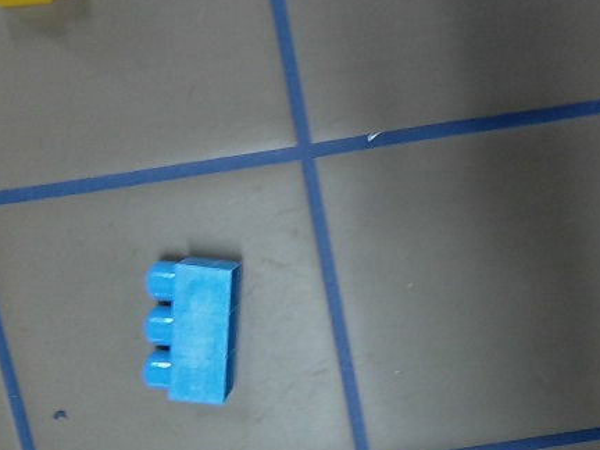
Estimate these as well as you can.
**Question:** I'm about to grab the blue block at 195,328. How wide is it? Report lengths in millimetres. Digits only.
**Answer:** 60

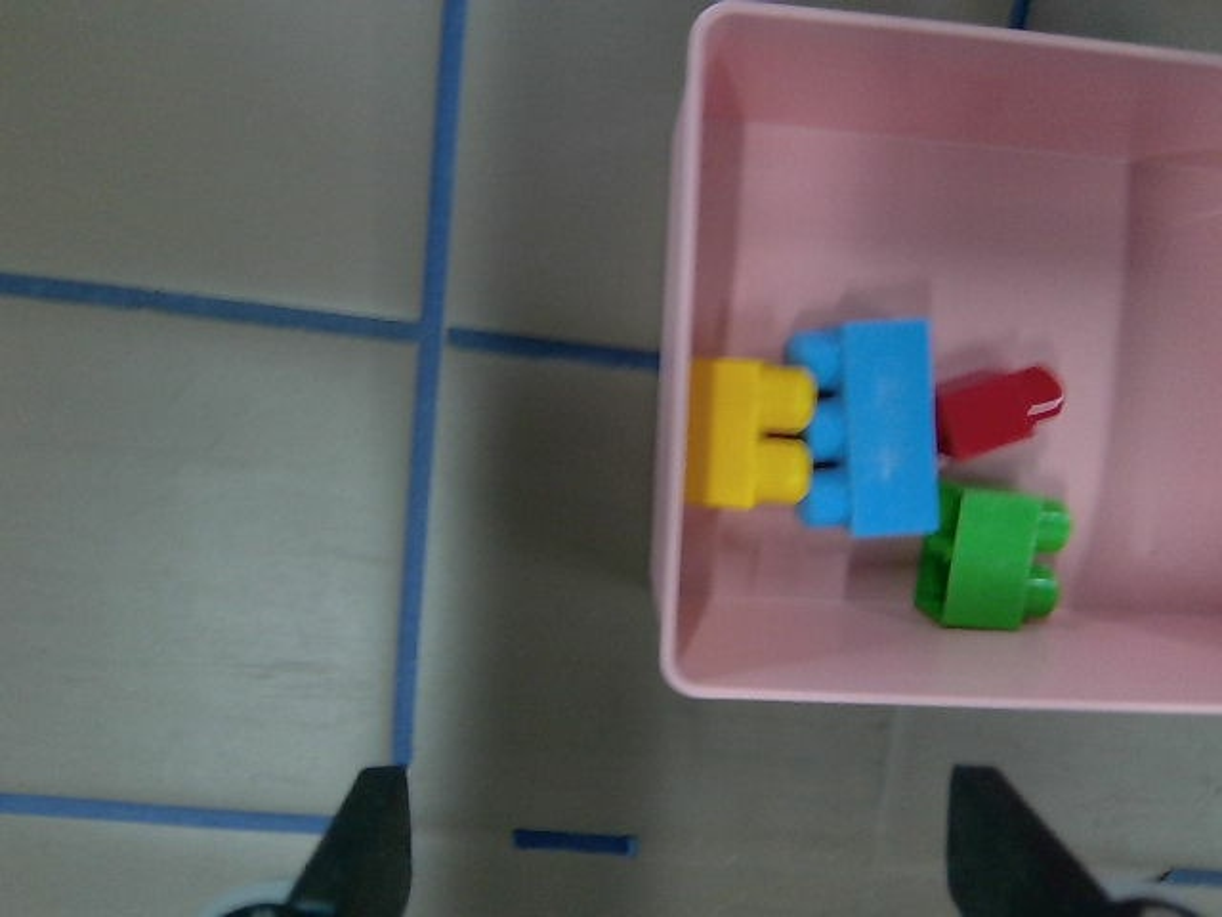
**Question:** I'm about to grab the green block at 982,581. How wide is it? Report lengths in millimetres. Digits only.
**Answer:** 61

